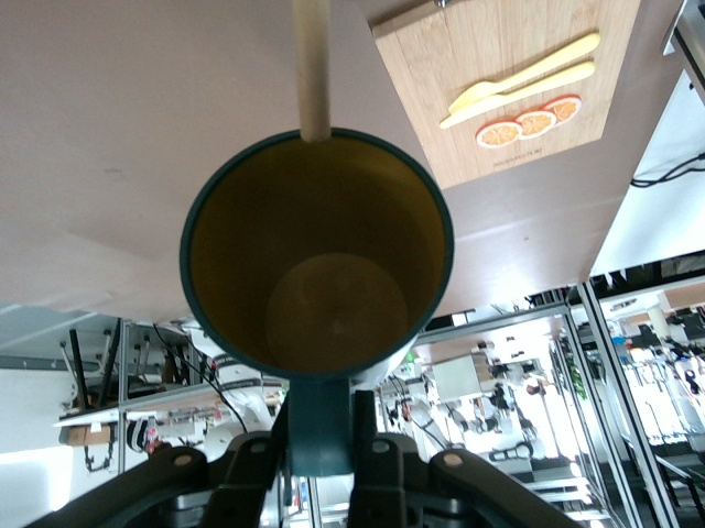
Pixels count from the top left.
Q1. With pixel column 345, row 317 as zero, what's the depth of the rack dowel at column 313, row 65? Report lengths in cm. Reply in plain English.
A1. Estimated -7 centimetres.

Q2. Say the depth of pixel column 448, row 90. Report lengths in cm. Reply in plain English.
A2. Its depth is about 47 centimetres.

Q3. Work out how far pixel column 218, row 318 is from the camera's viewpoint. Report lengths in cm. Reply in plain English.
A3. It's about 14 centimetres away.

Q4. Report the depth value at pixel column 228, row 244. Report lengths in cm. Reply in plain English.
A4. The camera is 15 centimetres from pixel column 228, row 244.

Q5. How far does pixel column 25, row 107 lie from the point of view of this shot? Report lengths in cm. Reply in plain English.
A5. It's roughly 42 centimetres from the lens.

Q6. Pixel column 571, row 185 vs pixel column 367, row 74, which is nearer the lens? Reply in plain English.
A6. pixel column 367, row 74

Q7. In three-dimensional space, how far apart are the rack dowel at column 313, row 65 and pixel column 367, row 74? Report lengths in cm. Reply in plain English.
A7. It's about 37 centimetres.

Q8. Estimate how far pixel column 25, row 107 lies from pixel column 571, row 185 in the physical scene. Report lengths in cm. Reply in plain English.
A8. I'd say 81 centimetres.

